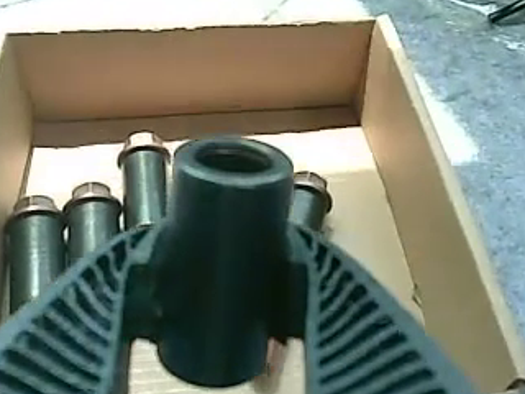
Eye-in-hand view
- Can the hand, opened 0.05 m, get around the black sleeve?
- Yes.
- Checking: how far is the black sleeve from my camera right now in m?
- ~0.106 m.
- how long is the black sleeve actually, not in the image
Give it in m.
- ~0.040 m.
